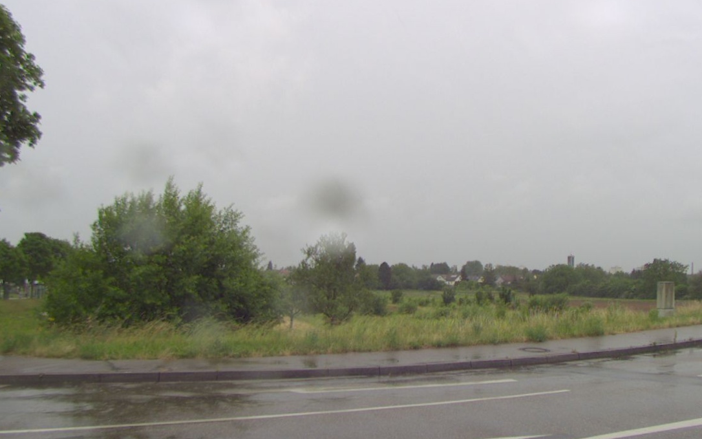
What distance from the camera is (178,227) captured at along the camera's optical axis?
69.1 feet

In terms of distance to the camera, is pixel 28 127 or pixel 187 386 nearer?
pixel 187 386

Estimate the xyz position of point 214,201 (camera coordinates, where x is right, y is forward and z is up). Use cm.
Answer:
(-554, 2640, 68)

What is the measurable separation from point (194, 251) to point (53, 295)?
520 cm

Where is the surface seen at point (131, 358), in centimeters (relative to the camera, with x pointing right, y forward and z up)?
(-453, 1313, -277)

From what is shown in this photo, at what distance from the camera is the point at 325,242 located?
4922 centimetres

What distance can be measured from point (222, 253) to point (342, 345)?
29.7ft

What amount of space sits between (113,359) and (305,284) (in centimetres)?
3525

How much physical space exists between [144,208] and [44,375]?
13.6 meters

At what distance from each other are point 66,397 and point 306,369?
162 inches

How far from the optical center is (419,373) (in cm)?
1210

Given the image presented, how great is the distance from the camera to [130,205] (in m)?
24.5

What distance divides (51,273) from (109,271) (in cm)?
248

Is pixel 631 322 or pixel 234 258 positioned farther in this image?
pixel 234 258

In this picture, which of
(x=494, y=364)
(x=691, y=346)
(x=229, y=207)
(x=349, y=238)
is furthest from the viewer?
(x=349, y=238)

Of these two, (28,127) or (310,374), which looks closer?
(310,374)

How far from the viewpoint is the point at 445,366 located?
12399 millimetres

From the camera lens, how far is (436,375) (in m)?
11.8

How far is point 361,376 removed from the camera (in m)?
11.2

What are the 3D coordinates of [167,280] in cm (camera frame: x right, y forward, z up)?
(-619, 2168, -199)

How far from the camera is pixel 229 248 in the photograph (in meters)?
23.3

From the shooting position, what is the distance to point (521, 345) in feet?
48.8

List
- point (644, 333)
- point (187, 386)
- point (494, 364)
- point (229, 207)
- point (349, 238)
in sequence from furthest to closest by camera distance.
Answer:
point (349, 238) > point (229, 207) > point (644, 333) > point (494, 364) > point (187, 386)
